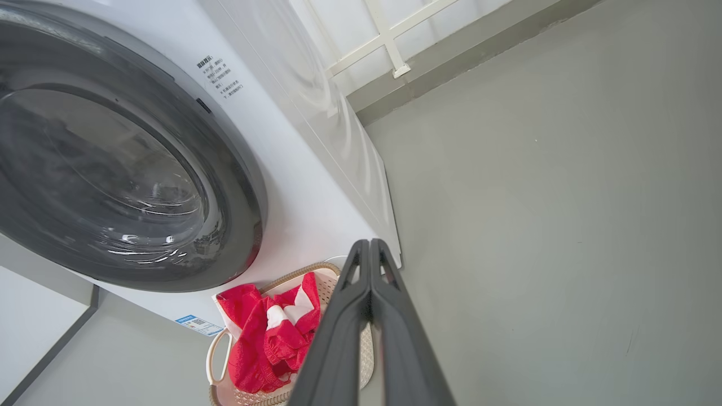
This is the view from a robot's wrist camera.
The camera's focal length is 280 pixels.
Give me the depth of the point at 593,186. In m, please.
Around 0.507 m.
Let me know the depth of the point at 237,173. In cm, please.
I'd estimate 36.5 cm.
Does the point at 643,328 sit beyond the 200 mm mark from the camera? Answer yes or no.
yes
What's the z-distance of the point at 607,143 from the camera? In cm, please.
Close to 54.6 cm.
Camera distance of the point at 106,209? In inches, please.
The point at 106,209 sits about 19.7 in away.
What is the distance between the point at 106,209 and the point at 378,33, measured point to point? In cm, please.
That's roughly 107.8 cm.
